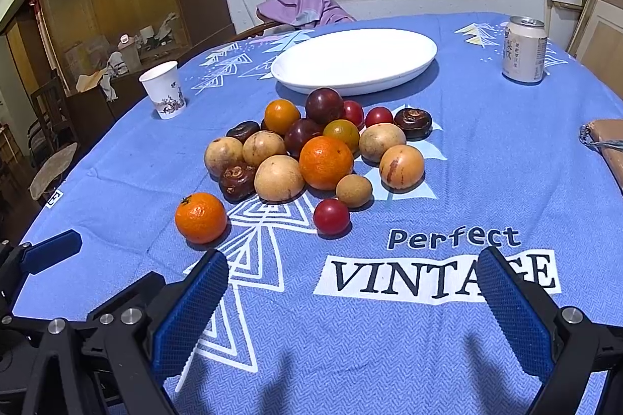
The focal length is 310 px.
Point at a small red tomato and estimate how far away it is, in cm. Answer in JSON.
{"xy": [331, 216], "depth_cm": 23.0}
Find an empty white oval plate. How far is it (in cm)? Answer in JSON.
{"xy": [354, 59], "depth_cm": 50.8}
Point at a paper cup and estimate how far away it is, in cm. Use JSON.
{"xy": [163, 89], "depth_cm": 43.3}
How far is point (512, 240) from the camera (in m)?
0.204
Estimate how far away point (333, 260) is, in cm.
21.6
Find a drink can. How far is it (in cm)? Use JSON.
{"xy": [524, 50], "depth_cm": 36.3}
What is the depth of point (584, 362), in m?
0.045
